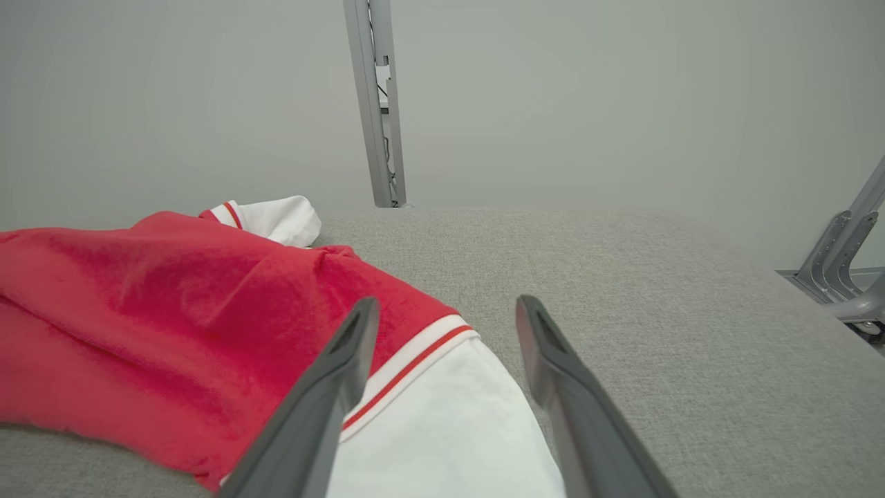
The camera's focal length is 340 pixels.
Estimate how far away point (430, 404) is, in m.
0.167
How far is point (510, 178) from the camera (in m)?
0.688
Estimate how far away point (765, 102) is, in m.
0.590
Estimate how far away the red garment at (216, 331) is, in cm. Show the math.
Real span ≈ 12.9 cm
Opposite edges: (189, 472), (237, 229)
Span in pixels = √((237 − 189)² + (472 − 229)²) = 248 px
Depth = focal length × real span ÷ span in pixels = 340 × 12.9 ÷ 248 = 17.7 cm
